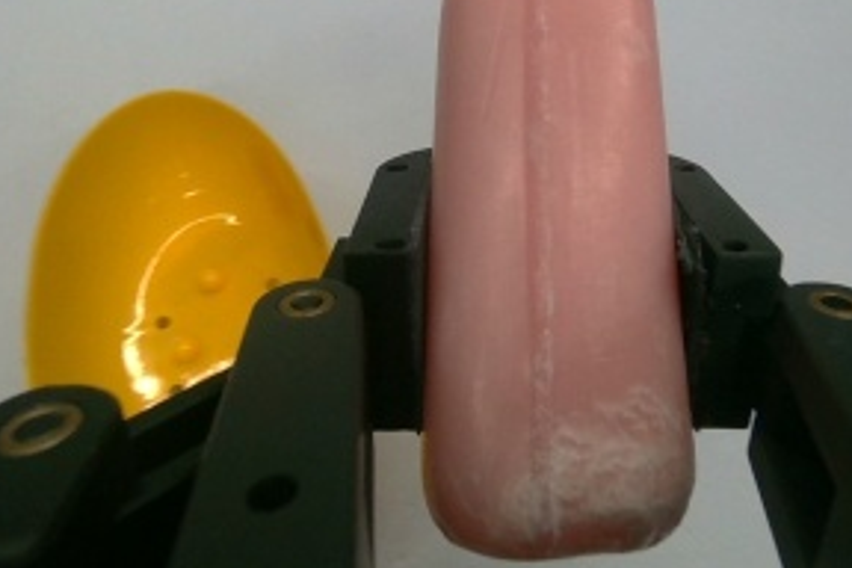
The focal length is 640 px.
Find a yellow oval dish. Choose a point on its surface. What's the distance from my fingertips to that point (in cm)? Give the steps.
Where the fingertips would meet: at (522, 191), depth ≈ 10.8 cm
Yellow oval dish: at (170, 252), depth ≈ 18.6 cm
Forward = object depth - fingertip depth = 18.6 - 10.8 = 7.8 cm
Right of the fingertips ≈ -9.9 cm
Down from the fingertips ≈ 1.4 cm
Straight-line distance = √(forward² + right² + down²) = √(7.8² + (-9.9)² + 1.4²) = 12.7 cm
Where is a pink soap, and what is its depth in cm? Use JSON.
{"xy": [548, 232], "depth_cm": 8.2}
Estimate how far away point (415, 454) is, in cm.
19.9
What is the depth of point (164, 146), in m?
0.179
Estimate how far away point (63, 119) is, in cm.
22.5
